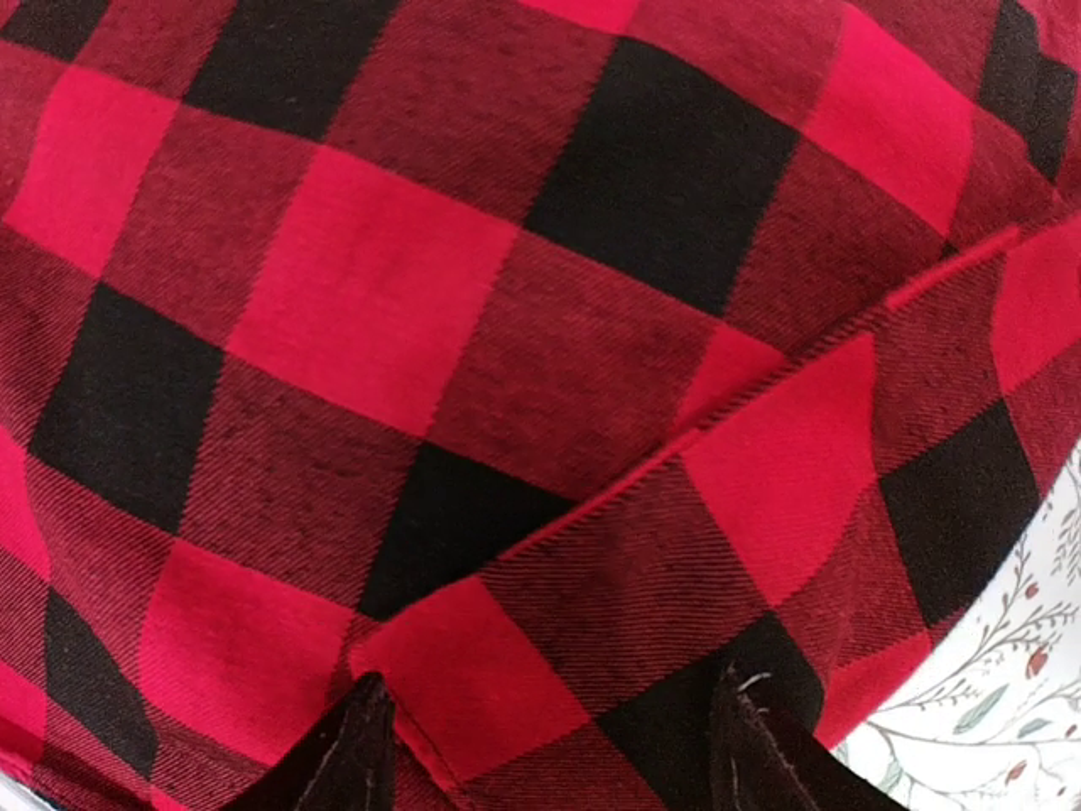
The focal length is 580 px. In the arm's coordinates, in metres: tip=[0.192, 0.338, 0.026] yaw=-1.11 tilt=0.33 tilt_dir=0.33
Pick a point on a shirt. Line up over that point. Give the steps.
Shirt: pixel (424, 304)
Spot straight below the gripper: (549, 683)
Offset right in the image ≈ -0.019 m
Offset up in the image ≈ 0.070 m
Image right, in the arm's axes = (cos(yaw), sin(yaw)) = (cos(-1.11), sin(-1.11)) = (0.445, -0.896)
Image up, in the arm's axes = (-sin(yaw), cos(yaw)) = (0.896, 0.445)
Move = offset right × image right + offset up × image up = -0.019 × (0.445, -0.896) + 0.070 × (0.896, 0.445) = (0.054, 0.048) m
New position = tip + move = (0.192, 0.338) + (0.054, 0.048) = (0.246, 0.386) m
Length of the move = √(0.054² + 0.048²) = 0.072 m
Lined up to begin with (within 0.02 m)? 0.072 ≥ 0.02, so no
